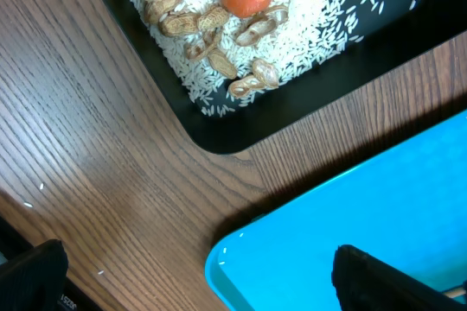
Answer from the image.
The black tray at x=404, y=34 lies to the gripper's right.
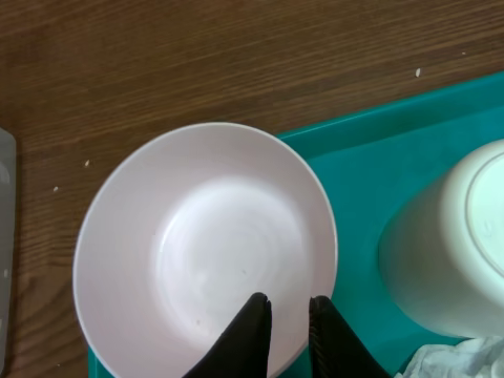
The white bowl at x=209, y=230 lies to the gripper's left.
